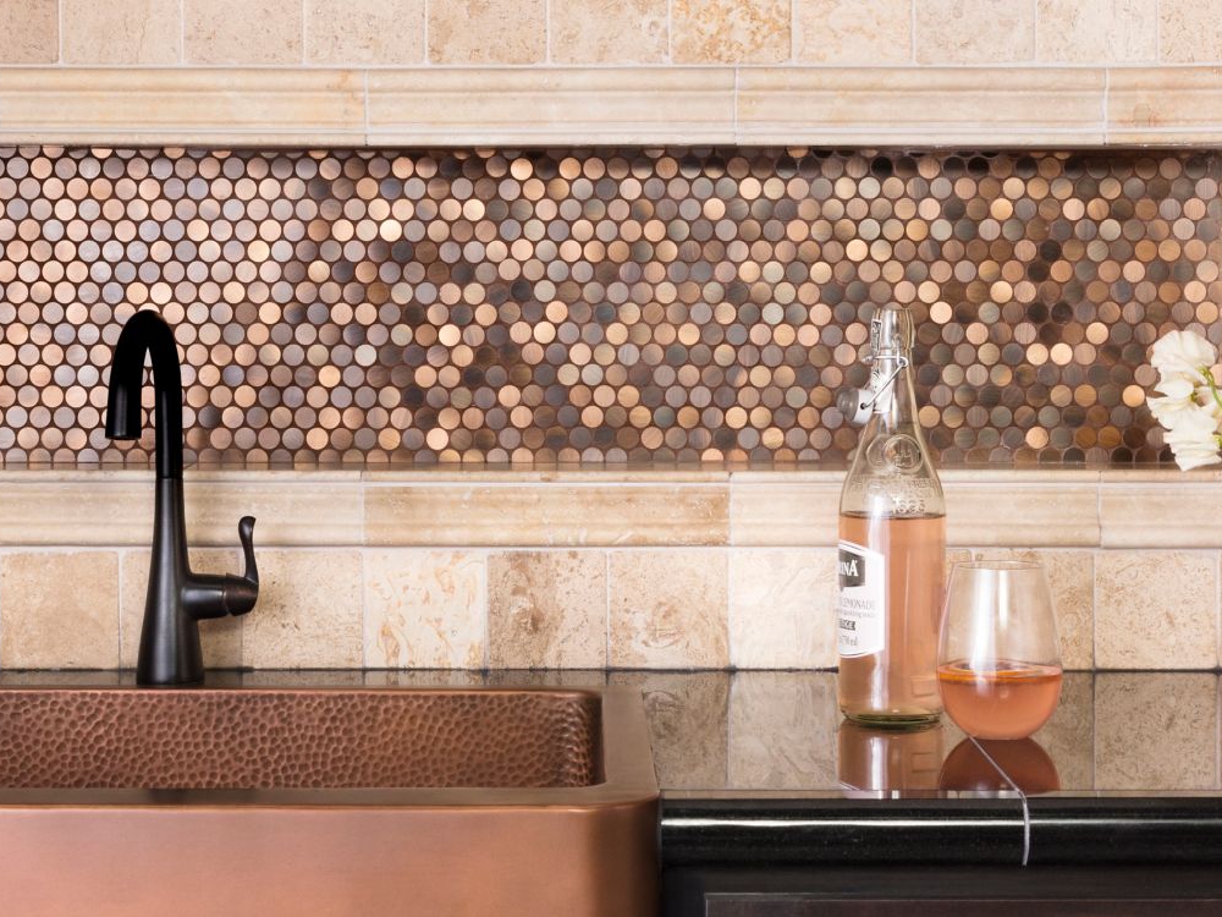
| the glass bottle at <892, 543> width (real) | 0.08m. |
| the stemless wine glass at <997, 648> length estimate | 0.13m. |
| the cream colored tile at <545, 516> longest visible dimension | 0.30m. |
| the cream colored tile at <545, 516> - width | 0.05m. |
| depth at the glass bottle at <892, 543> | 1.89m. |
| the stemless wine glass at <997, 648> grasp width | 0.09m. |
| farther of the beige stone subway tile at <199, 498> and the stemless wine glass at <997, 648> | The beige stone subway tile. |
